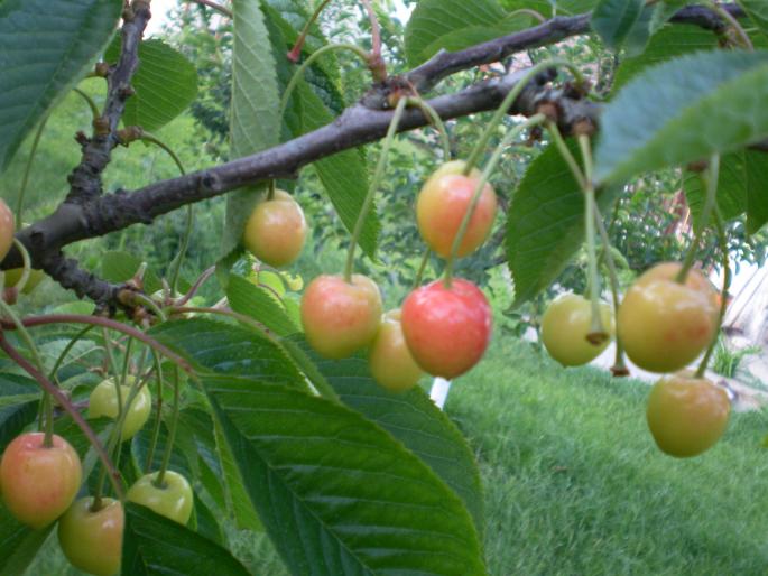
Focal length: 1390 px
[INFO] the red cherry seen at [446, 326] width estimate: 0.019m
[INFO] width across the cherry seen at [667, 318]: 0.021m
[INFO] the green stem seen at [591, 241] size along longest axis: 0.038m
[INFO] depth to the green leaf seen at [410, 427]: 0.364m
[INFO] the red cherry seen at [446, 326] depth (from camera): 0.268m
